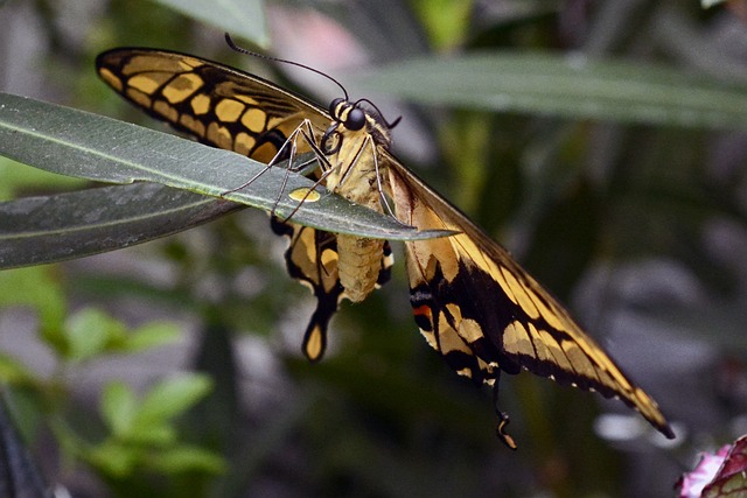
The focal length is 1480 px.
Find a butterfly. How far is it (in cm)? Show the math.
Location: (353, 266)
Edge pixels: (110, 51), (670, 434)
Span in pixels = sqrt((670 - 110)**2 + (434 - 51)**2) = 678 px
Actual span ~ 10.8 cm
Distance = focal length * actual span / span in pixels = 1480 * 10.8 / 678 = 23.6 cm
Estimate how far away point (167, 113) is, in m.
0.25
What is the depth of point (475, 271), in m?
0.23
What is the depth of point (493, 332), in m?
0.23
